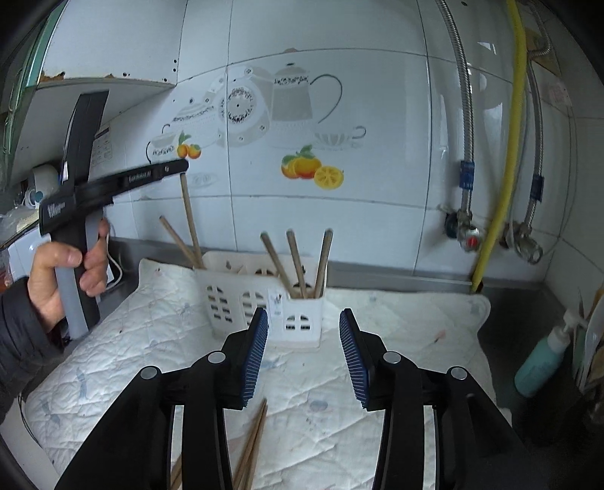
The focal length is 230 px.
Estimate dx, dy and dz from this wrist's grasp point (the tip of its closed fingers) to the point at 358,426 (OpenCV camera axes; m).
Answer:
(0.072, 0.180, 0.101)

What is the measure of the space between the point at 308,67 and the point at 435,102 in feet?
0.66

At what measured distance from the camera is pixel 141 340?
1.140 ft

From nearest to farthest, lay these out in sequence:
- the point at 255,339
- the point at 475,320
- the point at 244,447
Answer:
1. the point at 255,339
2. the point at 244,447
3. the point at 475,320

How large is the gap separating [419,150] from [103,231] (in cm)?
40.3

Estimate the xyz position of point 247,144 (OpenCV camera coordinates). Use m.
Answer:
(-0.090, -0.188, 0.351)

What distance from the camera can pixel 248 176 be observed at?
1.234 ft

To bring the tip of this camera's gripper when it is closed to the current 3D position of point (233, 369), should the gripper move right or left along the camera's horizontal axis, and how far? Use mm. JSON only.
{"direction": "left", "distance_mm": 26}

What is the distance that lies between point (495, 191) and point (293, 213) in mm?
347

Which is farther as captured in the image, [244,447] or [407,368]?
[244,447]

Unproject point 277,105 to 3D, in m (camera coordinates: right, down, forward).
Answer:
(-0.038, -0.239, 0.310)

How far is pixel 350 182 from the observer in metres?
0.34

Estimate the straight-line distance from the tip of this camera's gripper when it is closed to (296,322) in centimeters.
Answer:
21.3

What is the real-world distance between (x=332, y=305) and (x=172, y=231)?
284 millimetres

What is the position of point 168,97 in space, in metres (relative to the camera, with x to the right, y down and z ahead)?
(-0.276, -0.330, 0.336)

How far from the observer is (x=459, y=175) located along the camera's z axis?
0.921 ft

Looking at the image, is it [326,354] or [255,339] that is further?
[326,354]

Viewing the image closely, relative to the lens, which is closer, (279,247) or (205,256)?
(205,256)

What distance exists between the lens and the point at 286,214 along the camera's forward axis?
38.9cm

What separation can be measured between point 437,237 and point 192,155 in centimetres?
46.7

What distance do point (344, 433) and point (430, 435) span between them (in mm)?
115

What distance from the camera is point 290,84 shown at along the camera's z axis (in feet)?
0.95

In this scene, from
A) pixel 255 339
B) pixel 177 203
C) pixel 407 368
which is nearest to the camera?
pixel 407 368

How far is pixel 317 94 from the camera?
28.8cm

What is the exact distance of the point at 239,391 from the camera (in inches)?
2.54

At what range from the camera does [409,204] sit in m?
0.33

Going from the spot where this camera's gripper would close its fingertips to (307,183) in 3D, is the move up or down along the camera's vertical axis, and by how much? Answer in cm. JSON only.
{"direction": "up", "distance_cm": 15.3}
